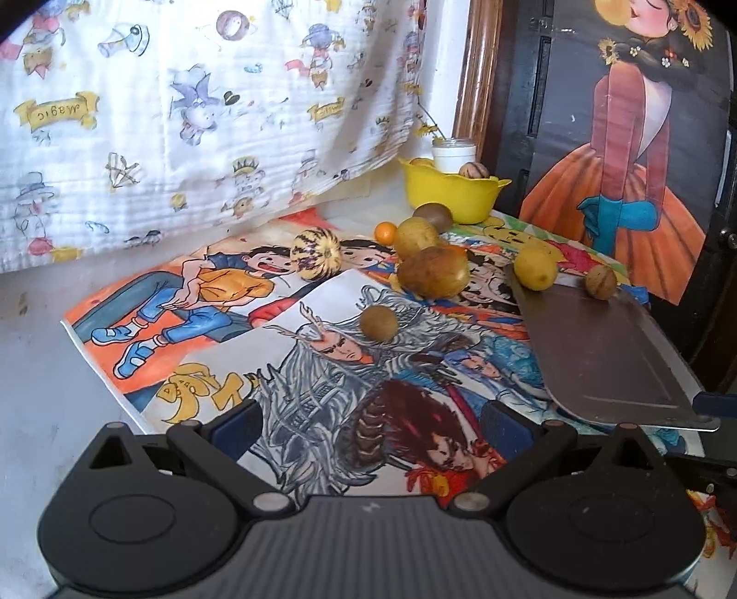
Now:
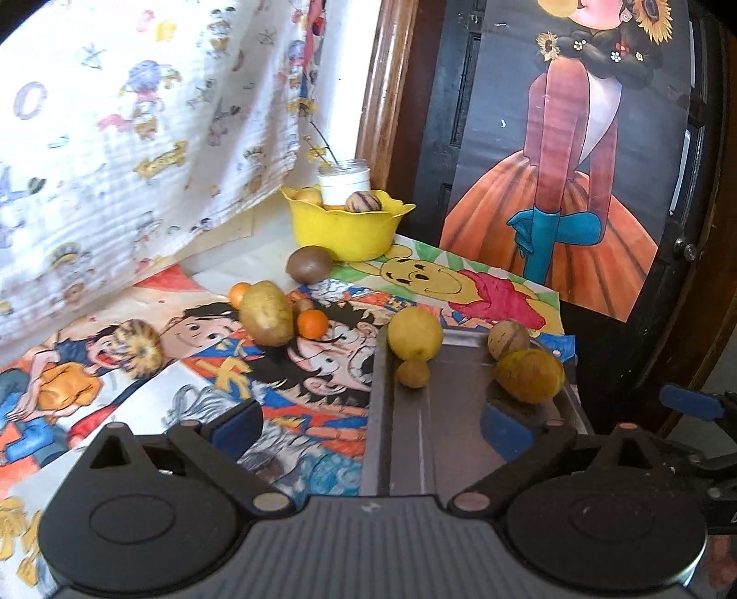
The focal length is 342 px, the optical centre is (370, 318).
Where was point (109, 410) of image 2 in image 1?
[292, 300]
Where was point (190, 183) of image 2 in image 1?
[339, 135]
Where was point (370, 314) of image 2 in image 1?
[489, 258]
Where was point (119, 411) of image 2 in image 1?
[305, 300]
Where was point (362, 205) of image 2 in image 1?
[475, 173]
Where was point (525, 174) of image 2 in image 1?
[592, 164]
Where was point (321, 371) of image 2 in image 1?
[470, 288]
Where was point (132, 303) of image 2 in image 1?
[279, 232]
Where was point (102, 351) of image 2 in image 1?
[262, 263]
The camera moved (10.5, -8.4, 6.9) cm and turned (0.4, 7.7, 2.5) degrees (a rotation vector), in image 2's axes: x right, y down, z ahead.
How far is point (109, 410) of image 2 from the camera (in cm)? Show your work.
Same point in image 1: (292, 300)
Lens distortion: too large to triangulate
Estimated depth ≈ 21.0 cm
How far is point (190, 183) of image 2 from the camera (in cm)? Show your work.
Same point in image 1: (339, 135)
Lens distortion: too large to triangulate
Estimated depth ≈ 35.1 cm
